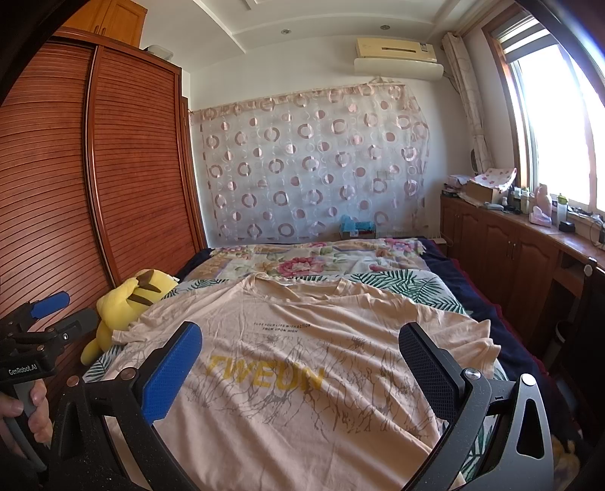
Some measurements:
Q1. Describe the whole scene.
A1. A pale T-shirt with yellow lettering lies spread on a bed with patterned bedding, beside a yellow plush toy. A reddish-brown louvred wardrobe stands on the left, and wooden cabinets topped with bottles and other items run beneath a bright window on the right. A curtain with a ring pattern hangs on the back wall near an air conditioner, and gripper parts with blue pads reach into view at the front.

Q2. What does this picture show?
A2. It shows a bedroom where a light-coloured T-shirt is spread out on a bed, with black and blue gripper jaws in the foreground.

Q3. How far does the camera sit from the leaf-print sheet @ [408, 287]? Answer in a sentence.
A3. I'd say 44 cm.

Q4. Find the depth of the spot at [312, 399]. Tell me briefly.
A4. Estimated at 23 cm.

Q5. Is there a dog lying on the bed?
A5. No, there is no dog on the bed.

